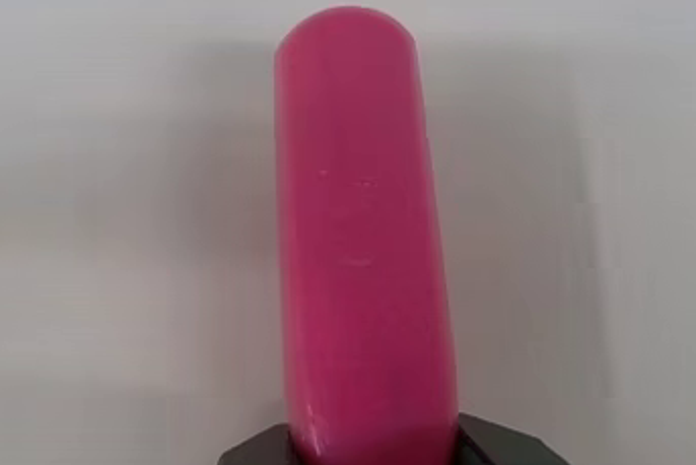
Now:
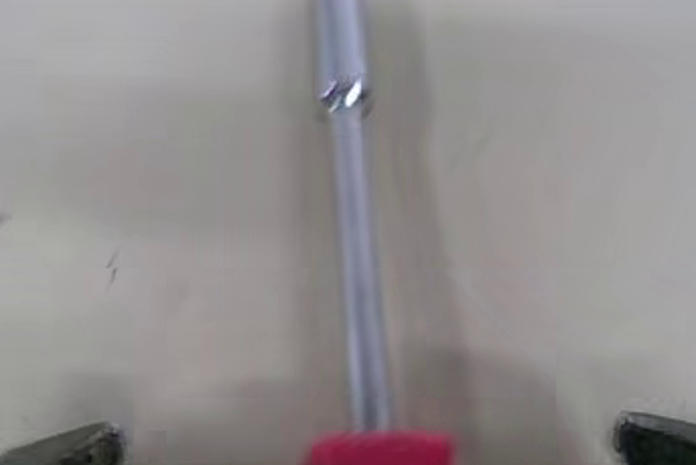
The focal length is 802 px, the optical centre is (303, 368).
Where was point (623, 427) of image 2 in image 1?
on the gripper
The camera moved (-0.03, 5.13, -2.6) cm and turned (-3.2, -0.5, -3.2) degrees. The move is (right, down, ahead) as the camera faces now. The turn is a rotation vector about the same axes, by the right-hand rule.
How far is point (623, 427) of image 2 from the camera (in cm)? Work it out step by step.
Same point in image 1: it moves with the camera, so can't triangulate
Estimated depth ≈ 10.0 cm
